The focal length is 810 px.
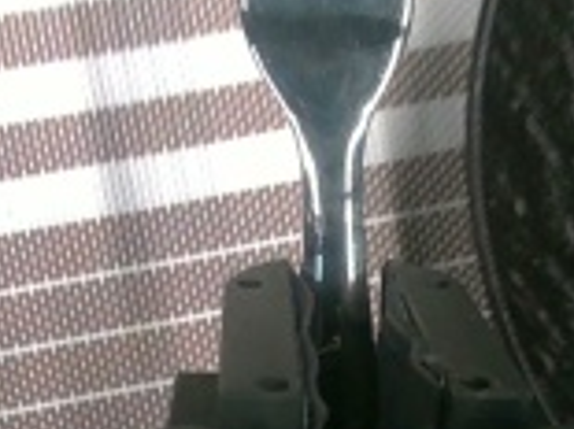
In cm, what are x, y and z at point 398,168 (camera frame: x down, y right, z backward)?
(-1.0, 2.4, -17.9)

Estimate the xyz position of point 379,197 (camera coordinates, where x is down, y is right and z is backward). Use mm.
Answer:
(-3, 20, -179)

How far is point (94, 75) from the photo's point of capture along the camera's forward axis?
0.563 ft

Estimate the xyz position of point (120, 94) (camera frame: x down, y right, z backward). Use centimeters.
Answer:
(-2.5, -3.5, -17.2)

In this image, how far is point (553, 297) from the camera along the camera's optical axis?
16.4cm

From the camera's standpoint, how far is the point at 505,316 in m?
0.158

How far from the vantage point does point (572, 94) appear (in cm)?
16.7

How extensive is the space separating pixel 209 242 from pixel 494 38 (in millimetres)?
71

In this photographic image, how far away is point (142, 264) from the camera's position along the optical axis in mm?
173

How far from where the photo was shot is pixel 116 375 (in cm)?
17.2

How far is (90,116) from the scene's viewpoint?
172mm

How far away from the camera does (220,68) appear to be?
0.175 meters

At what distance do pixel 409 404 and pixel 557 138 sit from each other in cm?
10.0

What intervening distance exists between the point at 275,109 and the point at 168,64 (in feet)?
0.081

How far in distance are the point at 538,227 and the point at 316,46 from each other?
0.257ft

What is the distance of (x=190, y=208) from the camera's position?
0.174m

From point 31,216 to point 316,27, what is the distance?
3.54 inches

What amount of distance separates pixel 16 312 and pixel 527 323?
106 mm
